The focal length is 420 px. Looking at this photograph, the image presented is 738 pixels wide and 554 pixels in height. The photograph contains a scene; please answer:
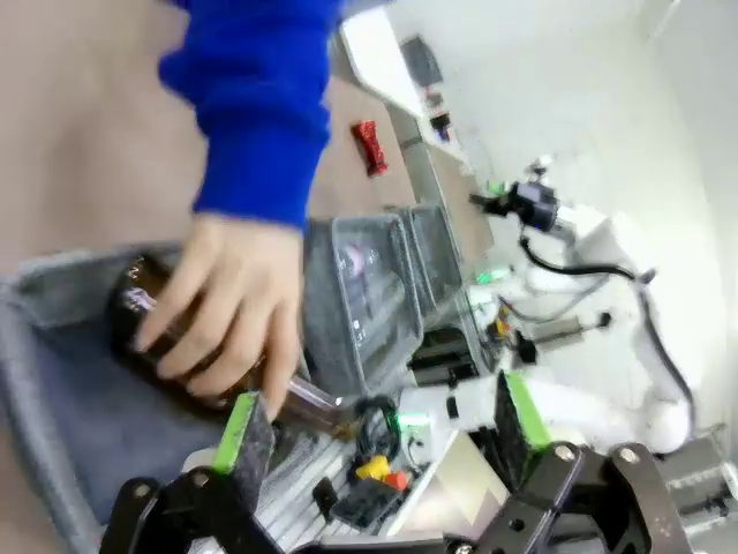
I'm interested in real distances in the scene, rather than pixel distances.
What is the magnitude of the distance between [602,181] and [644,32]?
55.89 inches

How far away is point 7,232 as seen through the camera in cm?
23.7

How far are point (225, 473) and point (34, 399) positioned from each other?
0.221 meters

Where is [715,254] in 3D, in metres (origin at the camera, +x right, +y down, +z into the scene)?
(2.917, -0.242, 2.657)

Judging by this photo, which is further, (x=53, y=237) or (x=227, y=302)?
(x=53, y=237)

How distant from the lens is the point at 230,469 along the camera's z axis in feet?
0.323

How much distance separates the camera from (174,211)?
0.408 meters

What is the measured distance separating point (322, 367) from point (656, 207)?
348.5 centimetres

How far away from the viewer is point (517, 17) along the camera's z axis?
2.591 m

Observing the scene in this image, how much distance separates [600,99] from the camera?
287.3 cm

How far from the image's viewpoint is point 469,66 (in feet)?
10.766

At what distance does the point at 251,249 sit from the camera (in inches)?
9.52

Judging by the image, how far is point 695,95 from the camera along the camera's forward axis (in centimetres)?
226.9

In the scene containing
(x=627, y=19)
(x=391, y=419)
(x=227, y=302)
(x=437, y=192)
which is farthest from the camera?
(x=627, y=19)

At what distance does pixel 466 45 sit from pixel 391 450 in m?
3.195

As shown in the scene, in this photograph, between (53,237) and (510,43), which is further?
(510,43)

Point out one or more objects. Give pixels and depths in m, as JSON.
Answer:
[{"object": "red can", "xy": [369, 148], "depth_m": 0.875}]

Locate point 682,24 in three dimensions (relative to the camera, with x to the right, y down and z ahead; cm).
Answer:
(231.7, -191.1, 201.7)
